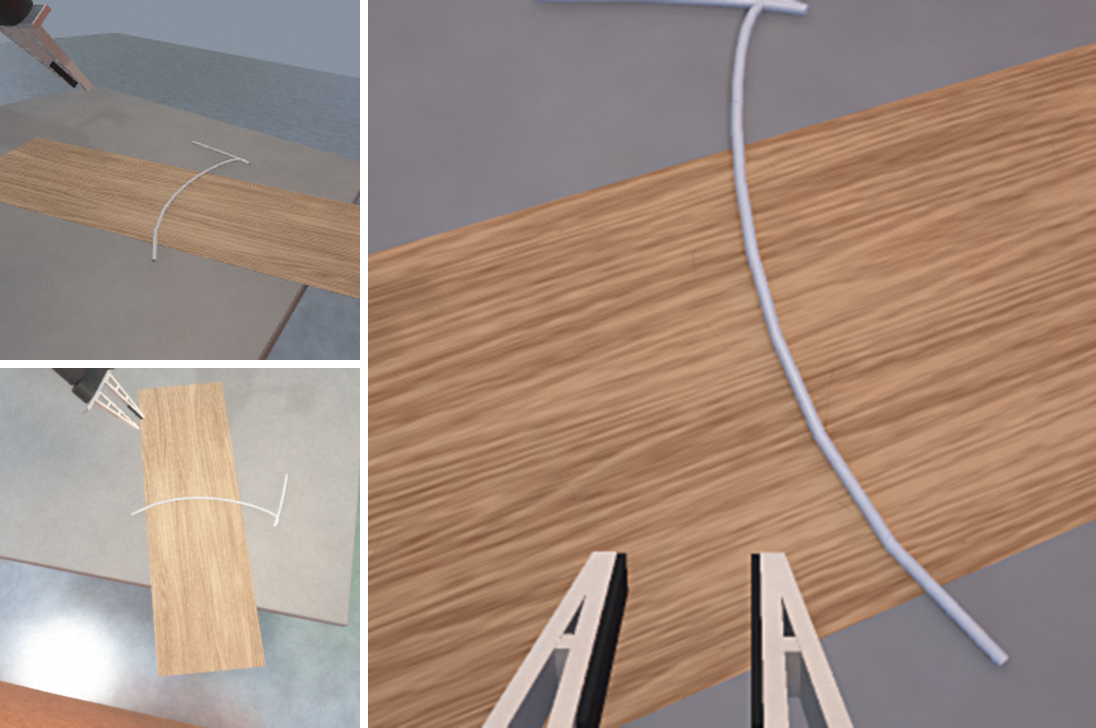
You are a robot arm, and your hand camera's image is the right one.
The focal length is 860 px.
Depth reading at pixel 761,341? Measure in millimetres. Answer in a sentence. The camera depth at pixel 761,341 is 358 mm.
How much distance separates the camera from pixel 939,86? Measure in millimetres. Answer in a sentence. Pixel 939,86 lies at roughly 421 mm from the camera.
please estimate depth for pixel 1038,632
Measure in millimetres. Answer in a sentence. Pixel 1038,632 appears at a camera distance of 321 mm.
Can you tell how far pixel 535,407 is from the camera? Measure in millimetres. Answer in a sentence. The estimated depth of pixel 535,407 from the camera is 339 mm.
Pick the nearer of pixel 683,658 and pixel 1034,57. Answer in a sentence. Checking pixel 683,658 against pixel 1034,57, the one with less depth is pixel 683,658.
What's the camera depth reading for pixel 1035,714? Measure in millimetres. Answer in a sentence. The camera depth at pixel 1035,714 is 309 mm.
